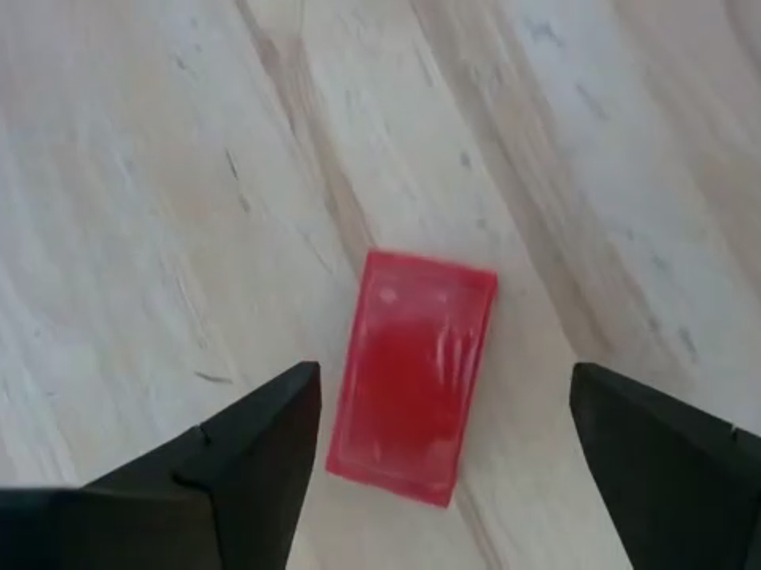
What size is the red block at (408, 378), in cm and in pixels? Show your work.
Physical span ≈ 5.9 cm
Endpoints: (386, 488), (433, 262)
Span in pixels = √((433 − 386)² + (488 − 262)²) = 231 px
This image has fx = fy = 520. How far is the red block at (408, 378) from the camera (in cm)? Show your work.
Distance from the camera = focal length × physical span / span in pixels = 520 × 5.9 / 231 = 13.3 cm
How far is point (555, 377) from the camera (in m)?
0.140
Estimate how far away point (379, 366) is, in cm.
13.2
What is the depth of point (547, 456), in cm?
14.1
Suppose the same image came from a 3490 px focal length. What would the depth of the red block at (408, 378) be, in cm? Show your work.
Distance from the camera = focal length × physical span / span in pixels = 3490 × 5.9 / 231 = 89.1 cm
